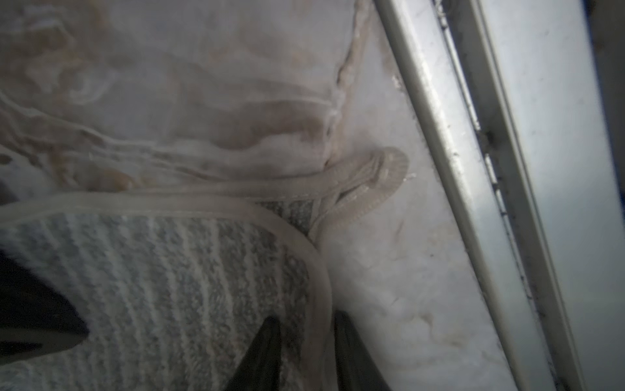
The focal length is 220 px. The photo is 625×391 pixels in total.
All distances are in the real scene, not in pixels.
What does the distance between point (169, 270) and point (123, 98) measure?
6.3cm

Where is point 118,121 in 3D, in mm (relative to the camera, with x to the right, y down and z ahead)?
(-69, -27, 79)

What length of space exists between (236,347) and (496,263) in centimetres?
10.7

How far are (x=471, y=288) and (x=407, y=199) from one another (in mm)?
41

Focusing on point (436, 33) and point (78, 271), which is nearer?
point (436, 33)

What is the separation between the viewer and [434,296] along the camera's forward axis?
8.3cm

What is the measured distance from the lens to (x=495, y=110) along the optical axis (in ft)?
0.210

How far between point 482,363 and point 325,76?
0.119 metres

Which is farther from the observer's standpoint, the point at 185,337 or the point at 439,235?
the point at 185,337

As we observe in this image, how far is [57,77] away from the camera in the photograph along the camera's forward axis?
0.255 ft

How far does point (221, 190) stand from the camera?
0.256 ft

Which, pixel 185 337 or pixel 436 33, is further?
pixel 185 337

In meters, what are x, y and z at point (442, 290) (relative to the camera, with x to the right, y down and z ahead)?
(0.050, 0.031, 0.082)

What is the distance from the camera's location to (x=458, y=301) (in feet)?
0.269

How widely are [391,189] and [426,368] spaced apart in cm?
7.6

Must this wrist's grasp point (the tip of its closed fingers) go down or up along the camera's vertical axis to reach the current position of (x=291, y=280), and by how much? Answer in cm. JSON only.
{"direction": "up", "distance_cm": 2.2}

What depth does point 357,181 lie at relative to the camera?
0.235 ft

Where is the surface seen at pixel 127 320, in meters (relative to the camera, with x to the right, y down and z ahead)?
(-0.084, 0.052, 0.101)

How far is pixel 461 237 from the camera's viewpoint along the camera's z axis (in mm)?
76

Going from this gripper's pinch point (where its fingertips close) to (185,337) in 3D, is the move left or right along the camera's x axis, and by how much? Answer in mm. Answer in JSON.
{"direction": "left", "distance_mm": 57}

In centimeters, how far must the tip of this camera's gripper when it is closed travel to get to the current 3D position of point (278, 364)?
1.9

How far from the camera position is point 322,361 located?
8.8 centimetres

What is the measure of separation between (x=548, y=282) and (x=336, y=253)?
74mm

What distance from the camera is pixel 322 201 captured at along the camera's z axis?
7.4cm

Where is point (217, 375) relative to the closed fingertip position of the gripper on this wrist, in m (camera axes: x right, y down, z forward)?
(-0.043, 0.025, 0.006)
